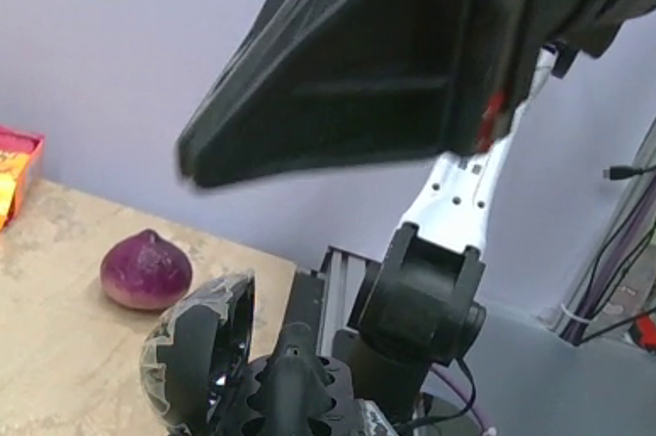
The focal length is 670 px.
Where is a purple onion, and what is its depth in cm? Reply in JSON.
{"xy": [145, 270], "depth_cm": 53.6}
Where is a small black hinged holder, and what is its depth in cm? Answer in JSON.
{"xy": [289, 414], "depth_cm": 11.4}
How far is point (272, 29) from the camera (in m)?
0.177
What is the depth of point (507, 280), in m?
0.793
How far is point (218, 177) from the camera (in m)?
0.181
